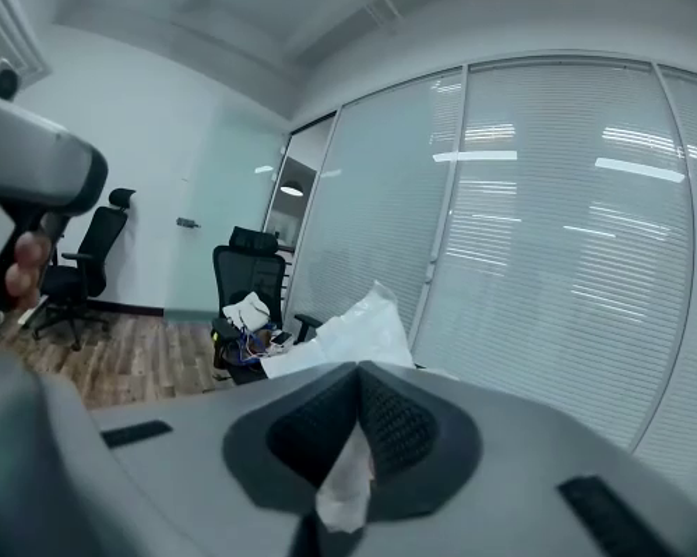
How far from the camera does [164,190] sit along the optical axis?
5.093 feet

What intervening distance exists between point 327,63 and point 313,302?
2780 mm

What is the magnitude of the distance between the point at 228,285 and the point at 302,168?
1.857m

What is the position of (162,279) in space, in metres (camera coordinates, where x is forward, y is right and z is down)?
(1.739, -1.874, 0.056)

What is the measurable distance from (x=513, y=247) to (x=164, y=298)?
2.778 meters

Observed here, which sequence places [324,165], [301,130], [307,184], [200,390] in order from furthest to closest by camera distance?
[307,184] → [301,130] → [324,165] → [200,390]

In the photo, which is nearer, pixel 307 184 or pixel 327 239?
pixel 327 239

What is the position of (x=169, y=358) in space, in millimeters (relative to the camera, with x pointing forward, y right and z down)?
(1362, -1422, 667)

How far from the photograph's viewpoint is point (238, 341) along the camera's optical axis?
3.416 ft

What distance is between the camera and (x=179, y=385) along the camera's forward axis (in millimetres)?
1150

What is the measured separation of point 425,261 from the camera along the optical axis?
0.946 m

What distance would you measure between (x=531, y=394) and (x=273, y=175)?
2822mm

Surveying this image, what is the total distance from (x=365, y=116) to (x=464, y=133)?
2.739 ft

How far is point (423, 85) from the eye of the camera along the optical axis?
0.976m

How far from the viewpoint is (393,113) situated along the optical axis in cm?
113.3

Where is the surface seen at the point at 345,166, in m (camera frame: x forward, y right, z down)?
(1.387, -0.023, -0.804)

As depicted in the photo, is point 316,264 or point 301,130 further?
point 301,130

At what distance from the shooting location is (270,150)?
6.935 feet

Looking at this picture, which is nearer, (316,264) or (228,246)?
(228,246)

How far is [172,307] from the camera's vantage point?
1.852 metres

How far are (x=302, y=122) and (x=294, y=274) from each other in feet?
5.633

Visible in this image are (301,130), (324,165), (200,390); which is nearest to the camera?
(200,390)

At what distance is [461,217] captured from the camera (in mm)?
835
